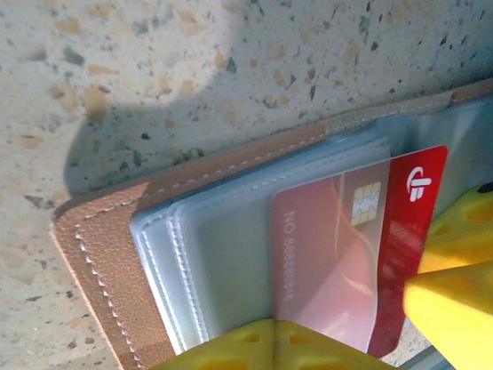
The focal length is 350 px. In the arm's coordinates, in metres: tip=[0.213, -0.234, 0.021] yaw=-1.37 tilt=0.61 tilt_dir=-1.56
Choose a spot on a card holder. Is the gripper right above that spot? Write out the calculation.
Card holder: at (100, 254)
Spot straight below the gripper: (250, 310)
Gap right in the image ≈ -0.032 m
Gap up in the image ≈ 0.038 m
Image right, in the arm's axes = (cos(yaw), sin(yaw)) = (cos(-1.37), sin(-1.37)) = (0.199, -0.980)
Image up, in the arm's axes = (-sin(yaw), cos(yaw)) = (0.980, 0.199)
Move = gap right × image right + gap up × image up = -0.032 × (0.199, -0.980) + 0.038 × (0.980, 0.199) = (0.031, 0.039) m
New position = tip + move = (0.213, -0.234) + (0.031, 0.039) = (0.244, -0.195) m
Length of the move = √(0.031² + 0.039²) = 0.050 m
Lined up (within 0.02 m)? 0.050 ≥ 0.02, so no
